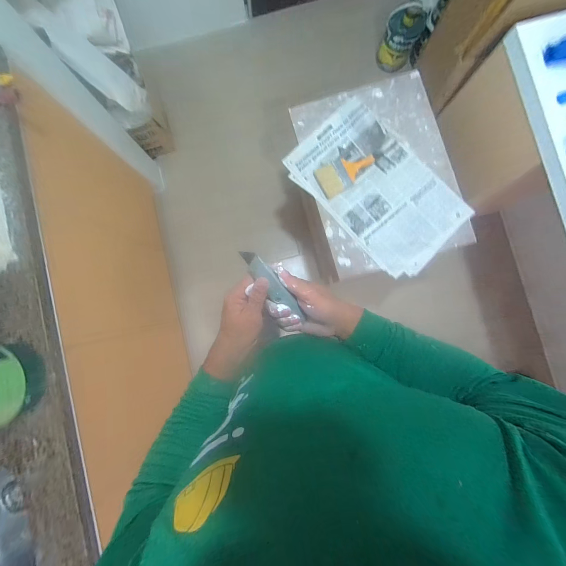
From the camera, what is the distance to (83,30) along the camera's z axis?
1.02m

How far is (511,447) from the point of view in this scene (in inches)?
7.81

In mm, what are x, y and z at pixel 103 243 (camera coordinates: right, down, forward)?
(-707, -153, 1037)

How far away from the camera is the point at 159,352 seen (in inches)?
49.19

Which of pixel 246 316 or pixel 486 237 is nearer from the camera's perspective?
pixel 246 316

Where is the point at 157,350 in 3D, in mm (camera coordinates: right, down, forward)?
(-588, 317, 1243)

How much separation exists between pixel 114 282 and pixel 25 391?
0.66 m

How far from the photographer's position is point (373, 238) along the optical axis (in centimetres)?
87.1

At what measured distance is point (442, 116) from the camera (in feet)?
3.44

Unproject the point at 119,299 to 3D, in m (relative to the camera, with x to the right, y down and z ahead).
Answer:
(-0.687, 0.071, 1.108)

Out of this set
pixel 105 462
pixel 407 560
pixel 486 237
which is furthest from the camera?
pixel 486 237

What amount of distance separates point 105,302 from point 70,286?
14.9 cm

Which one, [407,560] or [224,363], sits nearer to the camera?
[407,560]

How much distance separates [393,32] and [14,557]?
90.34 inches

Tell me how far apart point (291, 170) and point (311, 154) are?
0.268ft

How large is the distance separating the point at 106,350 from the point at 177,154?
1.04m

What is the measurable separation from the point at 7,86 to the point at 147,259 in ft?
2.38

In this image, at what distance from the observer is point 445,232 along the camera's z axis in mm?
857

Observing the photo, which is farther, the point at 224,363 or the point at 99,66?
the point at 99,66

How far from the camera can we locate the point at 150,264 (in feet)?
4.07

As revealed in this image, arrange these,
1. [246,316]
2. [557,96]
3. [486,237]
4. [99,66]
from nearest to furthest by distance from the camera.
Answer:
[246,316] < [557,96] < [99,66] < [486,237]

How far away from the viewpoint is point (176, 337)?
1.34 meters

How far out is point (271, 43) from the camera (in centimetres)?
127.4
